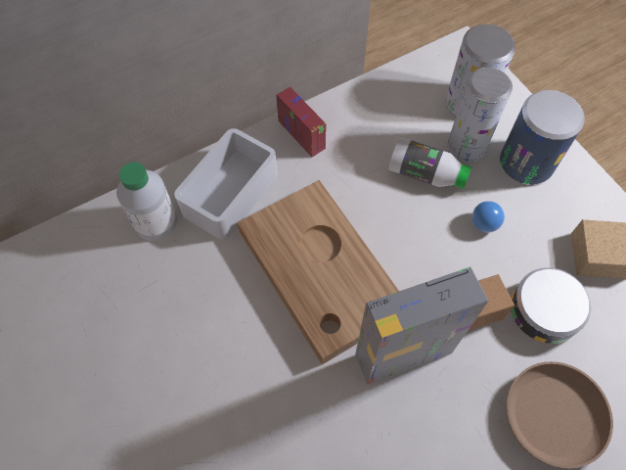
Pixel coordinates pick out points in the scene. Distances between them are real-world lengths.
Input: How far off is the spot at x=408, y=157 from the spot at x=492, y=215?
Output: 129mm
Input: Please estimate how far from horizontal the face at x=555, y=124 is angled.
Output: 0 degrees
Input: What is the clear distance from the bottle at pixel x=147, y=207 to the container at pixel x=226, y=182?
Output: 7mm
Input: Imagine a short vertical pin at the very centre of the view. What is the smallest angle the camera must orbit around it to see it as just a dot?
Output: 27 degrees
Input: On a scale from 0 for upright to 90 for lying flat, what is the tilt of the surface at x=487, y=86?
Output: 90 degrees
